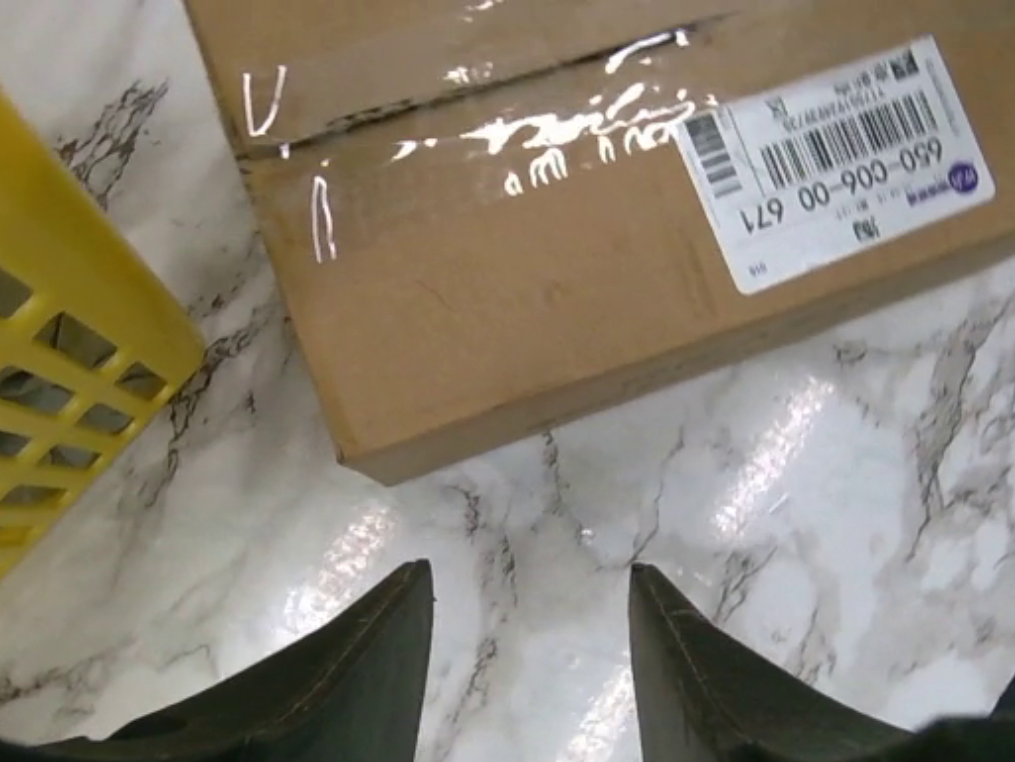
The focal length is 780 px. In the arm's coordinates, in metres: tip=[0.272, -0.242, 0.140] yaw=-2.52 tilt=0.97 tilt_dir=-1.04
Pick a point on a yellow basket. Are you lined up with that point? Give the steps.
Yellow basket: pixel (56, 347)
Going straight down, the gripper lands at: (498, 570)
Gap right in the image ≈ -0.102 m
Gap up in the image ≈ 0.051 m
Image right, in the arm's axes = (cos(yaw), sin(yaw)) = (cos(-2.52), sin(-2.52)) = (-0.813, -0.582)
Image up, in the arm's axes = (-sin(yaw), cos(yaw)) = (0.582, -0.813)
Move = gap right × image right + gap up × image up = -0.102 × (-0.813, -0.582) + 0.051 × (0.582, -0.813) = (0.113, 0.018) m
New position = tip + move = (0.272, -0.242) + (0.113, 0.018) = (0.385, -0.224) m
Length of the move = √(0.113² + 0.018²) = 0.114 m
Lined up (within 0.02 m)? 0.114 ≥ 0.02, so no
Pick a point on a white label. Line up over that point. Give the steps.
White label: pixel (818, 169)
Going straight down, the gripper lands at: (498, 570)
Gap right in the image ≈ 0.075 m
Gap up in the image ≈ 0.099 m
Image right, in the arm's axes = (cos(yaw), sin(yaw)) = (cos(-2.52), sin(-2.52)) = (-0.813, -0.582)
Image up, in the arm's axes = (-sin(yaw), cos(yaw)) = (0.582, -0.813)
Move = gap right × image right + gap up × image up = 0.075 × (-0.813, -0.582) + 0.099 × (0.582, -0.813) = (-0.003, -0.124) m
New position = tip + move = (0.272, -0.242) + (-0.003, -0.124) = (0.269, -0.366) m
Length of the move = √((-0.003)² + (-0.124)²) = 0.124 m
Lined up before the move (within 0.02 m)? 0.124 ≥ 0.02, so no
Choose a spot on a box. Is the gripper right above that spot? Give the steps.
Box: pixel (501, 216)
Going straight down, the gripper lands at: (498, 570)
Gap right in the image ≈ -0.004 m
Gap up in the image ≈ 0.084 m
Image right, in the arm's axes = (cos(yaw), sin(yaw)) = (cos(-2.52), sin(-2.52)) = (-0.813, -0.582)
Image up, in the arm's axes = (-sin(yaw), cos(yaw)) = (0.582, -0.813)
Move = gap right × image right + gap up × image up = -0.004 × (-0.813, -0.582) + 0.084 × (0.582, -0.813) = (0.052, -0.066) m
New position = tip + move = (0.272, -0.242) + (0.052, -0.066) = (0.324, -0.308) m
Length of the move = √(0.052² + (-0.066)²) = 0.084 m
Lined up (within 0.02 m)? 0.084 ≥ 0.02, so no
